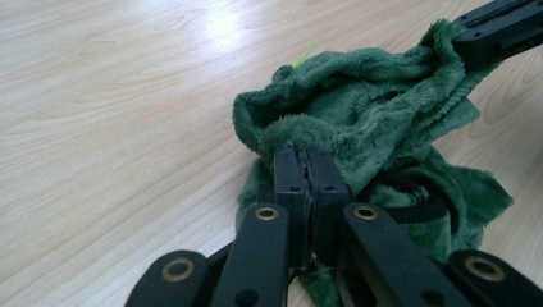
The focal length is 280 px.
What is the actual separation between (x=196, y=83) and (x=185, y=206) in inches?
4.43

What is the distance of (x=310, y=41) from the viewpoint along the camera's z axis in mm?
287

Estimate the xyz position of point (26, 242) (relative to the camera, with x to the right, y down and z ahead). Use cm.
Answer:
(-14.8, 5.3, 16.6)

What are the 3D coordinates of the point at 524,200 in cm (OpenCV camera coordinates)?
(19.7, 3.6, 21.5)

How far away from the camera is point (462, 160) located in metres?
0.228

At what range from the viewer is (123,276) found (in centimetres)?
16.2

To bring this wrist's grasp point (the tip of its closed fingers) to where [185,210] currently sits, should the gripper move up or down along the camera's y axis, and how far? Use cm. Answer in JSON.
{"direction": "down", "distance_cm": 3.0}

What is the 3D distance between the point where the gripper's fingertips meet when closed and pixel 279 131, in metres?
0.018

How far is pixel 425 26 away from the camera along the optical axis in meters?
0.323

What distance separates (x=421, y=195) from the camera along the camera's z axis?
160 millimetres

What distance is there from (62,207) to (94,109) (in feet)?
0.267

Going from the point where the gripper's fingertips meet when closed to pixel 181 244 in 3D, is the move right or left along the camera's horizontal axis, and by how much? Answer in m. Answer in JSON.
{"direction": "left", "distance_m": 0.066}

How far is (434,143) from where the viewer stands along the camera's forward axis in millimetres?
234

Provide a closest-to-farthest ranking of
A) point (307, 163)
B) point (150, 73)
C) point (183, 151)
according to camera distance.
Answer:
1. point (307, 163)
2. point (183, 151)
3. point (150, 73)

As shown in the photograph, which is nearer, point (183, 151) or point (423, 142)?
point (423, 142)

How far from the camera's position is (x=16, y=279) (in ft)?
0.512

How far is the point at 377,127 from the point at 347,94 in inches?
1.49

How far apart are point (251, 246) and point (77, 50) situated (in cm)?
27.9

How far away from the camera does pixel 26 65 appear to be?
23.5cm

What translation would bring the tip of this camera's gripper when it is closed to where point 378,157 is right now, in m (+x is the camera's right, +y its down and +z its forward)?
(0.041, -0.005, 0.018)

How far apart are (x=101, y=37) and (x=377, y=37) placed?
0.915ft

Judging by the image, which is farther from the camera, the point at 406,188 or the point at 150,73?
the point at 150,73

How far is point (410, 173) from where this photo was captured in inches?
6.64

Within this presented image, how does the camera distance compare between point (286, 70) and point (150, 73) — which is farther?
point (150, 73)

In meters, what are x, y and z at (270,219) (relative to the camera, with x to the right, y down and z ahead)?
(0.000, 0.017, 0.070)

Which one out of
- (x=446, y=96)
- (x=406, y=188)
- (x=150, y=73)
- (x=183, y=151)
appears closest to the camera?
(x=446, y=96)

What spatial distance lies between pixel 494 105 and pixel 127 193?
1.087 ft
